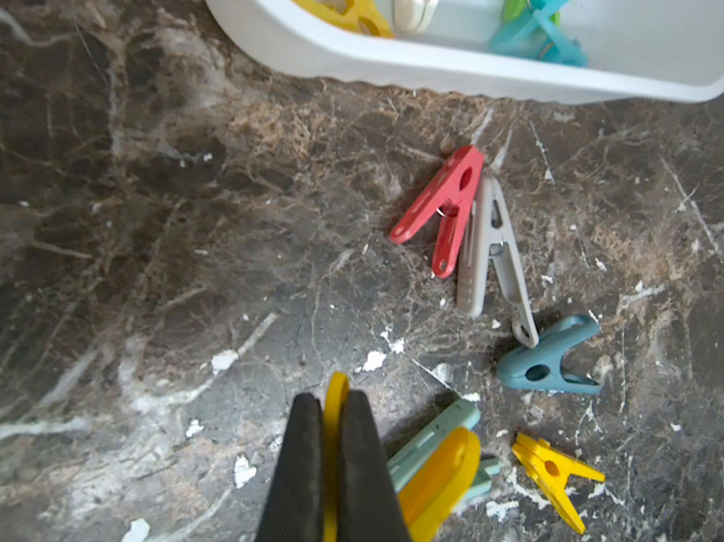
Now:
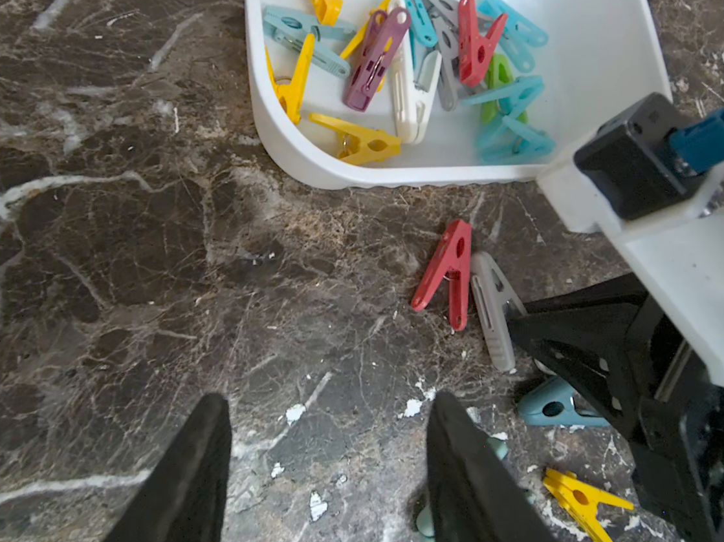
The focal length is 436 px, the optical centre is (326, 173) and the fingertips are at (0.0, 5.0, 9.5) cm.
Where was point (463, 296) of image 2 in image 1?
[456, 236]
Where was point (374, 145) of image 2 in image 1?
[361, 23]
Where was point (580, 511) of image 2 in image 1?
[547, 481]
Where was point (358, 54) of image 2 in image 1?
out of view
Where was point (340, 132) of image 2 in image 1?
[314, 2]
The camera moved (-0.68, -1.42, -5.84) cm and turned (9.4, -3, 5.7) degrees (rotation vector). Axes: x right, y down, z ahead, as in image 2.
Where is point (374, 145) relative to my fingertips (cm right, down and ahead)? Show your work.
Same point in image 1: (361, 23)
Lens distortion: small, but non-square pixels can throw off triangulation
Estimated depth ≈ 24.2 cm
Right of the camera = (x − centre x) × depth ÷ focal length = (374 − 326) × 24.2 ÷ 436 = 2.7 cm
Down from the camera = (y − centre y) × depth ÷ focal length = (145 − 173) × 24.2 ÷ 436 = -1.6 cm
Offset = (right, down, depth) − fingertips = (2.7, -1.6, 24.2) − (0.0, 5.0, 9.5) = (2.7, -6.6, 14.7) cm
Between the fingers? no
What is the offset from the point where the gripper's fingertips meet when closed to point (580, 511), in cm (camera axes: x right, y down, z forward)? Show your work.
Same point in image 1: (547, 481)
Lens distortion: small
Without the rotation = (547, 481) rotated by (-9.4, 3, -5.7) degrees = (651, 586)
Shift in y = 586 − 511 = 75 px
Pixels from centre = 586 − 173 = 413 px
Depth = (focal length × move down − pixels from centre × move ahead) ÷ shift = (436 × (-1.42) − 413 × (-5.84)) ÷ 75 = (-619.12 − (-2411.92)) ÷ 75 = 1792.8 ÷ 75 = 23.9 cm
Right of the camera ≈ 14.0 cm
Down from the camera ≈ 17.4 cm
Offset = (right, down, depth) − fingertips = (14.0, 17.4, 23.9) − (0.0, 5.0, 9.5) = (14.0, 12.4, 14.4) cm
Between the fingers? no
